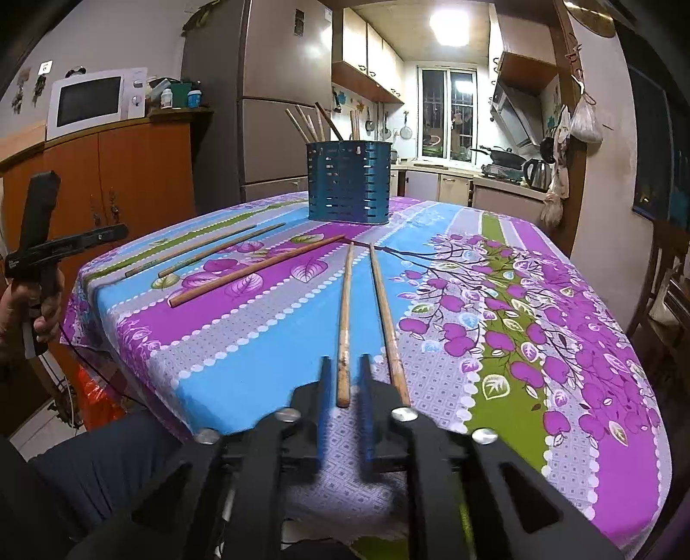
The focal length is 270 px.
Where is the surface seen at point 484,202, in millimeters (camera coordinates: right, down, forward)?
(818, -529, 1320)

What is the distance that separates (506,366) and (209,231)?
465 mm

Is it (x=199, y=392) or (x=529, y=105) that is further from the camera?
(x=529, y=105)

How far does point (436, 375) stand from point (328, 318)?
3.31 inches

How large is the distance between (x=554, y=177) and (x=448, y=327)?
4.633 feet

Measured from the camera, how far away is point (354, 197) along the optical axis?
41.2 cm

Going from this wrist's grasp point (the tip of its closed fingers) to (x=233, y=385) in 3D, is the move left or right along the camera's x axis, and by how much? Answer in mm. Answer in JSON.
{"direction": "left", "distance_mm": 59}

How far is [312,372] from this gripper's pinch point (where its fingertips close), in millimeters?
20

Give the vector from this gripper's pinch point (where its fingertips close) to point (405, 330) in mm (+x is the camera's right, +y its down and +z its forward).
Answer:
(39, -12, 39)

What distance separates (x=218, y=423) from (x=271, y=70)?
3.823 feet

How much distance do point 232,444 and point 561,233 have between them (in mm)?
1533

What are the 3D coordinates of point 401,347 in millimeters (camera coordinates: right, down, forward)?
(34, 32, 153)

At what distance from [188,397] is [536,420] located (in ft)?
0.584

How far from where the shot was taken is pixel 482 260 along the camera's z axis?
0.280 meters

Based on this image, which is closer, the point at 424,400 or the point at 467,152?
the point at 424,400

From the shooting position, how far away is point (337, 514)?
0.237 feet

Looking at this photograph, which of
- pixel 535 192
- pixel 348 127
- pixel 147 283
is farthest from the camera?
pixel 348 127

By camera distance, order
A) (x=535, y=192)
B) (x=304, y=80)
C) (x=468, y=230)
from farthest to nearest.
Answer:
(x=535, y=192) → (x=304, y=80) → (x=468, y=230)

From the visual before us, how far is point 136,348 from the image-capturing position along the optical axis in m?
0.143

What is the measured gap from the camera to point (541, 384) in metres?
0.115

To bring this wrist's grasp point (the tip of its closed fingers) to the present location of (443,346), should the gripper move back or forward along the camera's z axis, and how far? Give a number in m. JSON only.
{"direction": "forward", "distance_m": 0.023}

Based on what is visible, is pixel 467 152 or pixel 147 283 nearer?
pixel 147 283

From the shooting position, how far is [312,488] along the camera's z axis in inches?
3.18

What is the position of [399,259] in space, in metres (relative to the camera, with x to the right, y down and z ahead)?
(0.060, -0.037, 0.280)

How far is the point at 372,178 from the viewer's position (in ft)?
1.280

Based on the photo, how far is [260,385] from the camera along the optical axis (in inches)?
4.96

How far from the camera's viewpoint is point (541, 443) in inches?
3.27
